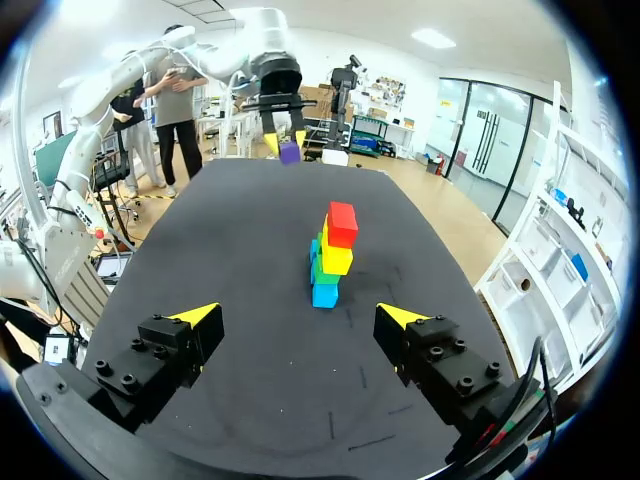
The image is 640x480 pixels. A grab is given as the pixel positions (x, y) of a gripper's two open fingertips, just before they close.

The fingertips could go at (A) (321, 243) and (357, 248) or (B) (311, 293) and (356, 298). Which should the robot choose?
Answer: A

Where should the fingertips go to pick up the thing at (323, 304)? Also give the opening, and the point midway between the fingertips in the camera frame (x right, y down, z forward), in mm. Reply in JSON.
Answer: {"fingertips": [[318, 237], [358, 243]], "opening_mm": 53, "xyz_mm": [41, 9, 268]}

